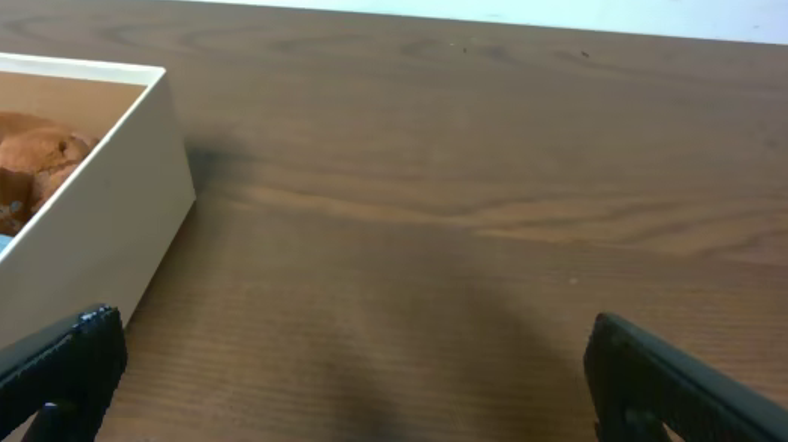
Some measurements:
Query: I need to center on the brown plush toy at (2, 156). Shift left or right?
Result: Confirmed: left.
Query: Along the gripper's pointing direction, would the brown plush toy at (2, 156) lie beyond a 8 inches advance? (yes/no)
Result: no
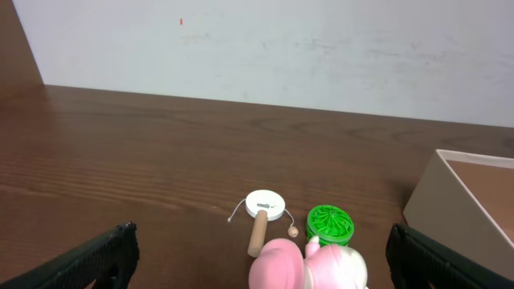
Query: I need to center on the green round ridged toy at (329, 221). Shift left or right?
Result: Confirmed: right.
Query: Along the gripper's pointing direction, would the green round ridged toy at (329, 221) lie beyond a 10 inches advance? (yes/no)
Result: no
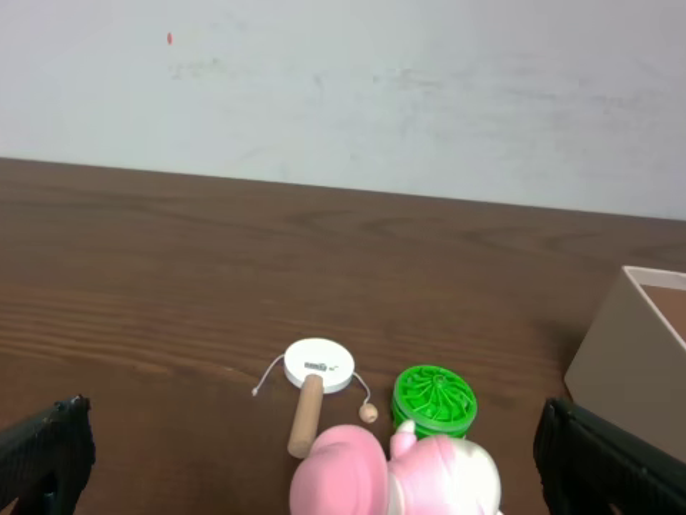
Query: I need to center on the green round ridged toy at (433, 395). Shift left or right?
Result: Confirmed: right.
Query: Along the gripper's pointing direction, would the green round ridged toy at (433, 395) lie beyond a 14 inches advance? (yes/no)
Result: no
